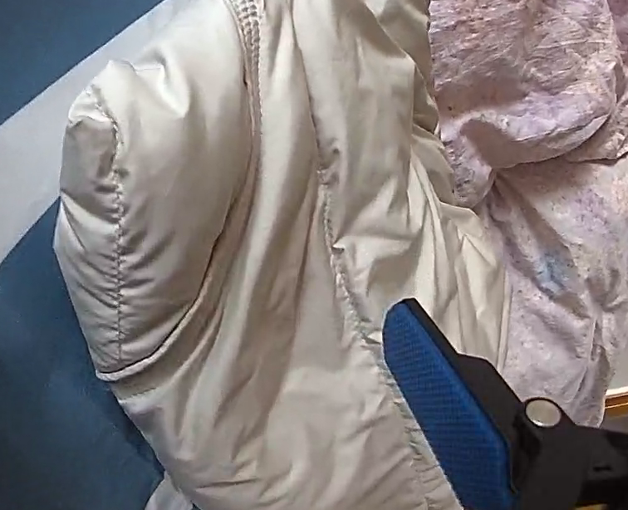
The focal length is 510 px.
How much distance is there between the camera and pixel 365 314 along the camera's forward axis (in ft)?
0.56

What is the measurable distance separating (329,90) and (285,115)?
24 mm

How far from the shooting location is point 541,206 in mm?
489

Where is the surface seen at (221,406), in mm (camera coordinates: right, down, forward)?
(-25, 44, 142)

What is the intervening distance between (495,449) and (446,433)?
0.73 inches

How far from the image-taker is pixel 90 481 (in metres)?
0.14

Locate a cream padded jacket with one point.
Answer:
(257, 223)

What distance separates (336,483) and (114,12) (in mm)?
187

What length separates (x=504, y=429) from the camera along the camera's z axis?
81 mm

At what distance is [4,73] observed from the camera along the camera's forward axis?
0.12m

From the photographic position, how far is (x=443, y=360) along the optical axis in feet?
0.34

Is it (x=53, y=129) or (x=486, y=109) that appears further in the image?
(x=486, y=109)

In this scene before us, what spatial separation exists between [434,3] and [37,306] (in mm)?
304

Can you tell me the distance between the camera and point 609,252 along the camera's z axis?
0.50 metres

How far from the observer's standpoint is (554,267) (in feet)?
1.70

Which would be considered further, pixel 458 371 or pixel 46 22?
pixel 46 22

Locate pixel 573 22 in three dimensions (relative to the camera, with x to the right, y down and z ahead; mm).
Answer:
(234, -178, 364)

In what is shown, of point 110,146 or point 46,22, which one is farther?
point 46,22
